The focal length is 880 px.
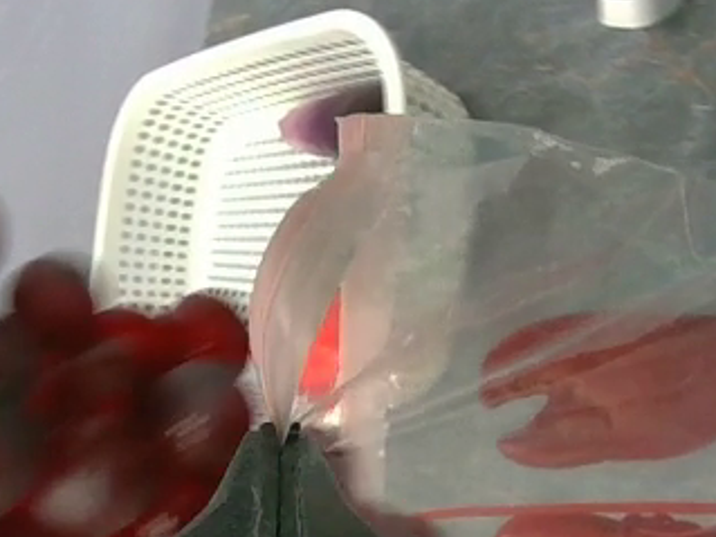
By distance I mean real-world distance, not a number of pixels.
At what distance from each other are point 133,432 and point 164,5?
73.7cm

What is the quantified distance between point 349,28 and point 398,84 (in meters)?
0.061

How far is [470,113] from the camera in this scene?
520 millimetres

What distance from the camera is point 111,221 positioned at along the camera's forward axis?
2.297 feet

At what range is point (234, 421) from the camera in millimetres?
176

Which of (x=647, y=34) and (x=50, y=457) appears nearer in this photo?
(x=50, y=457)

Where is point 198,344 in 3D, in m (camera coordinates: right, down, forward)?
(-0.034, 0.016, 0.185)

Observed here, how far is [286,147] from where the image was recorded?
0.651 m

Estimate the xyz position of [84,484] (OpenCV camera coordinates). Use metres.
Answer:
(-0.051, 0.040, 0.159)

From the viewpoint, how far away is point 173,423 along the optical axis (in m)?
0.172

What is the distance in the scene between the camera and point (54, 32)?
30.55 inches

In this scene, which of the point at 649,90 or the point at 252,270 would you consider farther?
the point at 252,270

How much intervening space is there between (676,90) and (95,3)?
55.8 centimetres

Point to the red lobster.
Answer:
(636,461)

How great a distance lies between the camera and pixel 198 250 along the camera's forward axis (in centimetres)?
73.0

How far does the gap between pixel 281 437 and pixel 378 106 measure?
0.403 meters

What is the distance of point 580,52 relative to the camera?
1.526 feet

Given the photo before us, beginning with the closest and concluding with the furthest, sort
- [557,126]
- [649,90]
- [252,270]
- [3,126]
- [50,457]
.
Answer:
[50,457]
[649,90]
[557,126]
[252,270]
[3,126]
